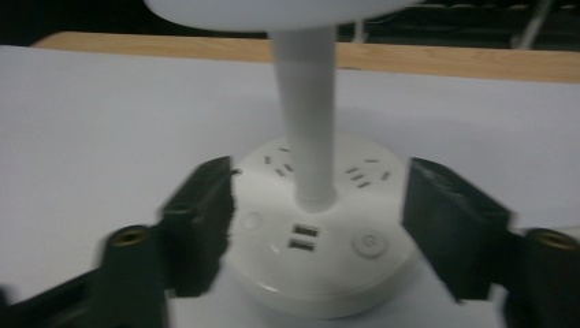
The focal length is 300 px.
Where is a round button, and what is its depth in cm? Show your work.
Pixel: (370, 241)
Endpoints: (353, 243), (386, 243)
Apparent size = 386 - 353 = 33 px
Real size: about 1.6 cm
Depth = focal length * real size / apparent size = 300 * 1.6 / 33 = 14.5 cm
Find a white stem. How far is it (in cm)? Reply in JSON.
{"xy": [305, 45], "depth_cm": 10.0}
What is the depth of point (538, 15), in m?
1.299
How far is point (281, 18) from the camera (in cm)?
6.2
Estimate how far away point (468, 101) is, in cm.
25.7
